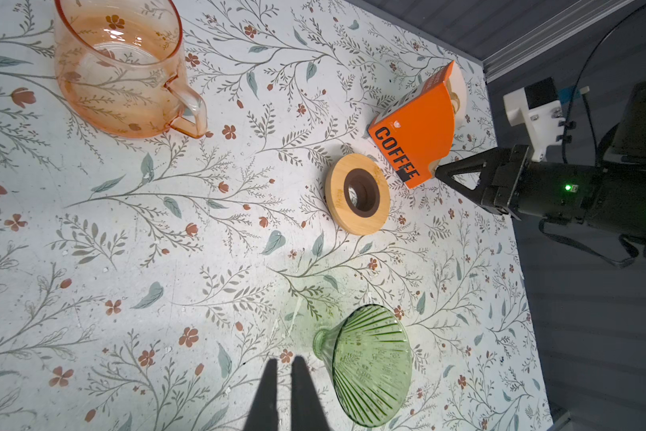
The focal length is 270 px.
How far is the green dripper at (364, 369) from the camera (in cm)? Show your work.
Physical size ≈ 8.4 cm
Edge pixels: (333, 385), (410, 346)
Size in pixels = sqrt((410 - 333)^2 + (385 - 346)^2) = 86 px
Distance = focal length * physical size / size in pixels = 270 * 8.4 / 86 = 26.4 cm
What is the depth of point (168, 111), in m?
0.229
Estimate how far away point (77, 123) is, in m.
0.233
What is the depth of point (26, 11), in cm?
22.8
